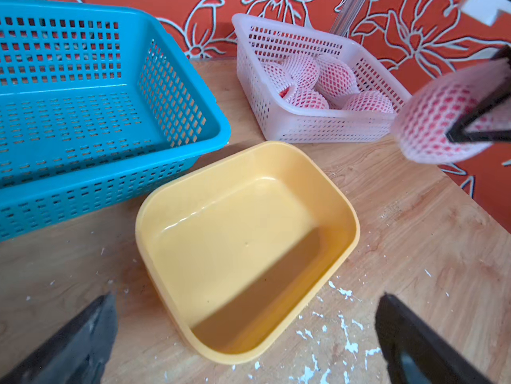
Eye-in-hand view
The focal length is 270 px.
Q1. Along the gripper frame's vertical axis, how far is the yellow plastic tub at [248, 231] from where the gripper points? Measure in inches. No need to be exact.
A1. down 6 inches

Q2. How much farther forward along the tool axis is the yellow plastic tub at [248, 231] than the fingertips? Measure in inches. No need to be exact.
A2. 8 inches

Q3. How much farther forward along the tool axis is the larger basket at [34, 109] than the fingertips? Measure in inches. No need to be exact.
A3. 11 inches

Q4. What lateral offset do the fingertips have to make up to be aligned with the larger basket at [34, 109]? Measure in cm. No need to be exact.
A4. left 27 centimetres

